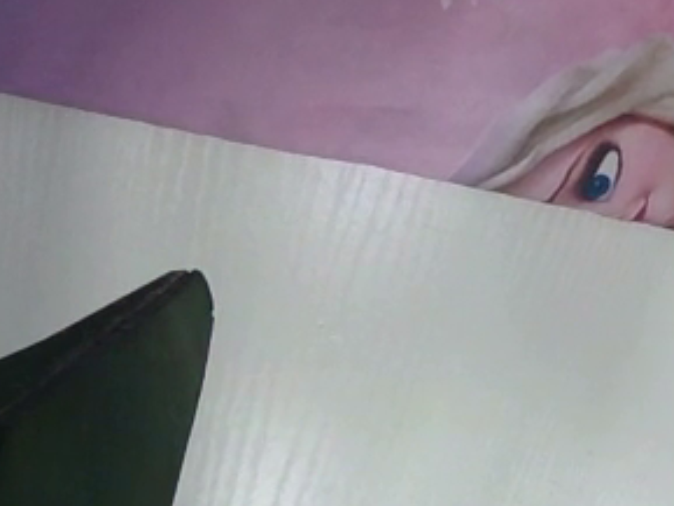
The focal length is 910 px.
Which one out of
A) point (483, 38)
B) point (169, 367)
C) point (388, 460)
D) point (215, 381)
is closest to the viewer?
point (169, 367)

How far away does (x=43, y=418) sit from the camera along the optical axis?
0.099 meters

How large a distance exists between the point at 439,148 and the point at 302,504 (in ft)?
0.428

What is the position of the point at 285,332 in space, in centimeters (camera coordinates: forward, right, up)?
(27.1, -1.4, -2.2)

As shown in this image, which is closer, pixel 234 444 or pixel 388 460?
pixel 234 444

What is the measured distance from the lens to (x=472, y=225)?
0.273 meters

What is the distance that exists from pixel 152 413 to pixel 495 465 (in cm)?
22.5

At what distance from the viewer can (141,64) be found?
21.6 centimetres

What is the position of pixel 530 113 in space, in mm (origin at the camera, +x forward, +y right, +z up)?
(254, 55, 40)

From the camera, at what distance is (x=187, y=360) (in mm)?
145

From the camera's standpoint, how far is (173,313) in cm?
13.7

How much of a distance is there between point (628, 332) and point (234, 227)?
0.504 ft

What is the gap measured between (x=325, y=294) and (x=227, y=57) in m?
0.079

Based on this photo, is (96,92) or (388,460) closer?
(96,92)

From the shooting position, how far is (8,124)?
21.6 centimetres

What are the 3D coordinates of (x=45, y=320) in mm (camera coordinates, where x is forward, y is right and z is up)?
(245, -73, -17)

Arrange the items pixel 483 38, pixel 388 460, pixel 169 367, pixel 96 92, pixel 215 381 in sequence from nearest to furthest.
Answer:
pixel 169 367, pixel 96 92, pixel 483 38, pixel 215 381, pixel 388 460

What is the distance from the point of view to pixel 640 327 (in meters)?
0.321

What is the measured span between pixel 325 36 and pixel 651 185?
12.2cm

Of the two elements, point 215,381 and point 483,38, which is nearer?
point 483,38

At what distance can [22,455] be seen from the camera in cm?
9.5

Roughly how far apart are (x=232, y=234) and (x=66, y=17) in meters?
0.071

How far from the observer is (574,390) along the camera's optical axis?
1.071 ft
